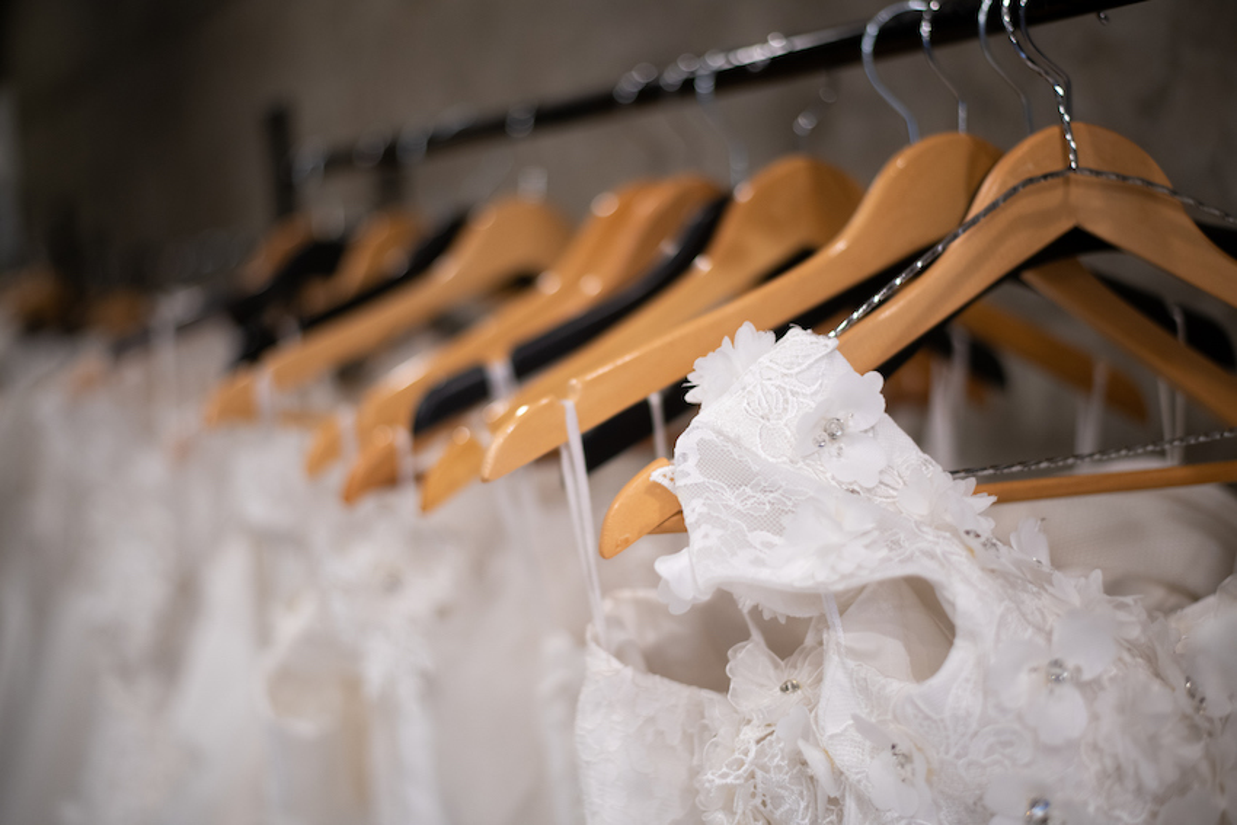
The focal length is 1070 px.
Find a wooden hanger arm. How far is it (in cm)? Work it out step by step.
Pixel: (774, 303)
Endpoints: (482, 469), (997, 150)
Size in pixels = √((997 - 482)² + (469 - 150)²) = 606 px
Physical size ≈ 28.1 cm
Distance = focal length × physical size / size in pixels = 1070 × 28.1 / 606 = 49.6 cm
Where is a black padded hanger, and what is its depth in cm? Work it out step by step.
Pixel: (572, 328)
Endpoints: (415, 429), (726, 202)
Size in pixels = √((726 - 415)² + (429 - 202)²) = 385 px
Physical size ≈ 21.9 cm
Distance = focal length × physical size / size in pixels = 1070 × 21.9 / 385 = 60.9 cm
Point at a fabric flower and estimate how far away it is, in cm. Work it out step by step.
Pixel: (1054, 674)
Endpoints: (1022, 715), (1103, 616)
Size in pixels = √((1103 - 1022)² + (715 - 616)²) = 128 px
Physical size ≈ 4.8 cm
Distance = focal length × physical size / size in pixels = 1070 × 4.8 / 128 = 40.1 cm
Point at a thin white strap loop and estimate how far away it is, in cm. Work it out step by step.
Pixel: (582, 518)
Endpoints: (565, 402), (606, 649)
Size in pixels = √((606 - 565)² + (649 - 402)²) = 250 px
Physical size ≈ 11.7 cm
Distance = focal length × physical size / size in pixels = 1070 × 11.7 / 250 = 50.1 cm
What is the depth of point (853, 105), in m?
0.825
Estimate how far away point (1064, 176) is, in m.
0.481
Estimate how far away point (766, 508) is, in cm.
42.3
